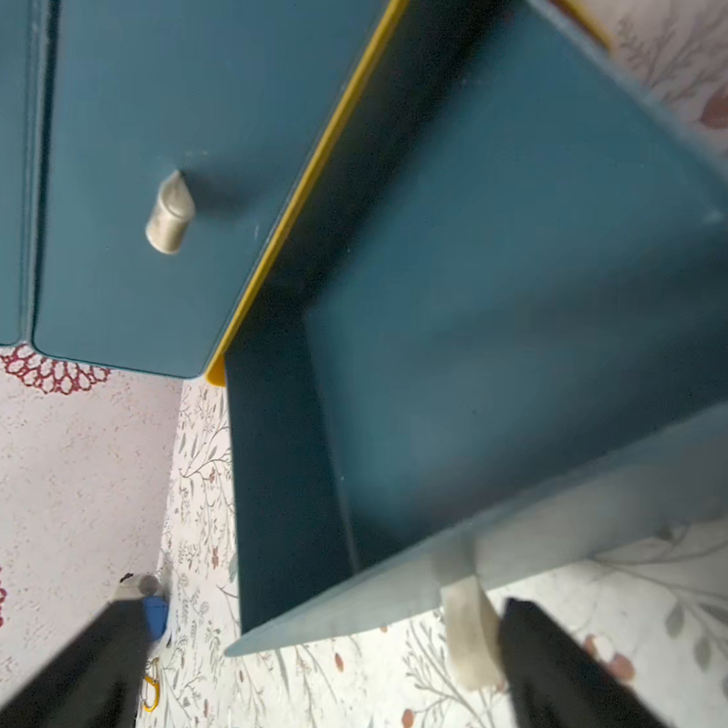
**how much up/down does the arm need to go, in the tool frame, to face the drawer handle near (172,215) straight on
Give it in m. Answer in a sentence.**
Offset is 0.071 m up.

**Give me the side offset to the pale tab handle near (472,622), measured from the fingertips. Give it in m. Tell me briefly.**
0.037 m right or so.

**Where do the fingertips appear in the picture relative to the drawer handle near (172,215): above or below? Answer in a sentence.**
In the picture, the fingertips are below the drawer handle near (172,215).

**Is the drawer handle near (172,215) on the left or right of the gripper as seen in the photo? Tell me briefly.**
Left!

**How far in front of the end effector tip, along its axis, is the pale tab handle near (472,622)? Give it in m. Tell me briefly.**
Looks like 0.009 m.

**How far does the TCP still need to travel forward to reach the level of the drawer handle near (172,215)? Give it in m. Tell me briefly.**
0.069 m forward.

